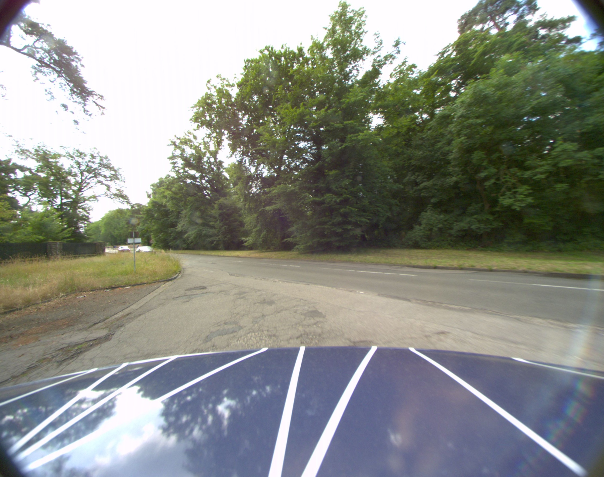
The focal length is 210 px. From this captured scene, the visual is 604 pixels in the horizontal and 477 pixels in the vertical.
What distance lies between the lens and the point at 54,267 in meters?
11.5

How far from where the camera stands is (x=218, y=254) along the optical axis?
2674 centimetres

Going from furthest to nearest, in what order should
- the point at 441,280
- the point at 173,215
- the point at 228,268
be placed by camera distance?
the point at 173,215, the point at 228,268, the point at 441,280

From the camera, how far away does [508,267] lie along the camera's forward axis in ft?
30.7

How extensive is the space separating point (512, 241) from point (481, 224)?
2581mm

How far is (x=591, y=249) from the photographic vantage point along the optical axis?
1371 cm

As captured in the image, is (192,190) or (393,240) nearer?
(393,240)

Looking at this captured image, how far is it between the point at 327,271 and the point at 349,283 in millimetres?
3145

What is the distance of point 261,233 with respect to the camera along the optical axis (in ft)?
88.3

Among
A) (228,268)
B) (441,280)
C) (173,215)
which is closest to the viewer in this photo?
(441,280)

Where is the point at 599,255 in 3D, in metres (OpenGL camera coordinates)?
(18.68, -0.90, -13.35)

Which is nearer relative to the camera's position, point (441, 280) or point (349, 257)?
point (441, 280)

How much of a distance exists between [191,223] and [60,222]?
16.1 m

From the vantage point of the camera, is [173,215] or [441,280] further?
[173,215]

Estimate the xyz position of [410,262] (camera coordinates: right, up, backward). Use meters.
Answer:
(6.25, -1.27, -12.32)

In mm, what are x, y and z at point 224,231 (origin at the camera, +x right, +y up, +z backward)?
(-11622, 1368, -31205)

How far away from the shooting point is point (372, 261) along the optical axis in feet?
44.1

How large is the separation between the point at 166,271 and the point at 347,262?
10344 millimetres

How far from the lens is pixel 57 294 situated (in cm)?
679

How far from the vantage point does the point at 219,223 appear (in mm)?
31327

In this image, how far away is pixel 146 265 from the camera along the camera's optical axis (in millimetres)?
11738

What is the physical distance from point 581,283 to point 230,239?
31.4 metres

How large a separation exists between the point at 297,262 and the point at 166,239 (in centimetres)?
4391
